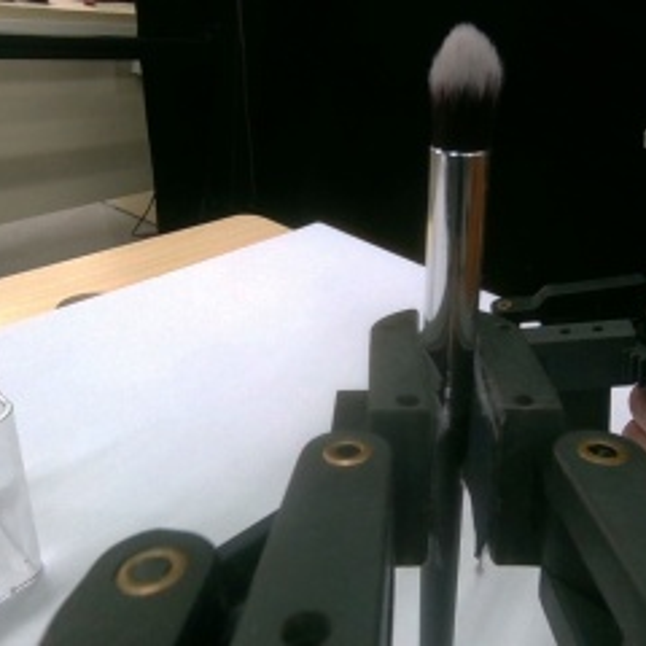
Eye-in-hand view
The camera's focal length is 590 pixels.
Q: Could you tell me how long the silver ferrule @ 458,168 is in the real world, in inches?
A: around 1.2 in
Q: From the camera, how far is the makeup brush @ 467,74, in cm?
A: around 7.4 cm
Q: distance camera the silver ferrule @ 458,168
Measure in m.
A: around 0.078 m
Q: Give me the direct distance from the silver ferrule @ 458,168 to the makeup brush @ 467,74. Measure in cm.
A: around 1.2 cm
